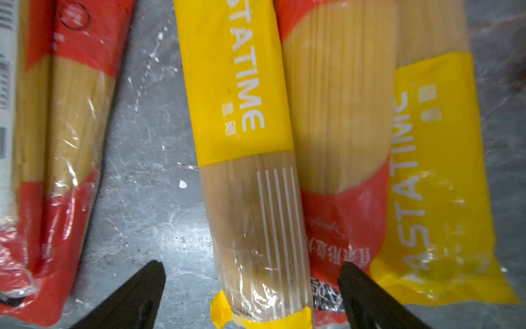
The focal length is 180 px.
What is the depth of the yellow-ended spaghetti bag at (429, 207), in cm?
11.6
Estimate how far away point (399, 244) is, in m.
0.126
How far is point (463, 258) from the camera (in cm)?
11.6
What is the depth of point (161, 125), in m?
0.172
